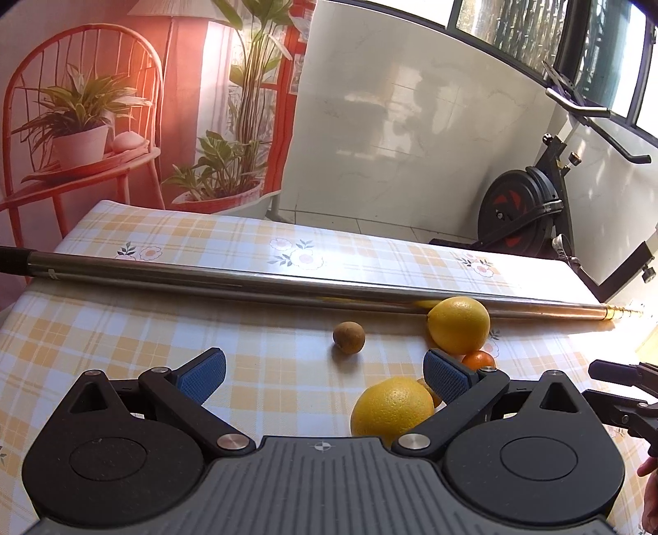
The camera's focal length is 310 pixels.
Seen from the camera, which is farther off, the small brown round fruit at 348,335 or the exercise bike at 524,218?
exercise bike

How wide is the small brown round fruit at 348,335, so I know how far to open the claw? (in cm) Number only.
2.8

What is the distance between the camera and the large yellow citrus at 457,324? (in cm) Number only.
25.8

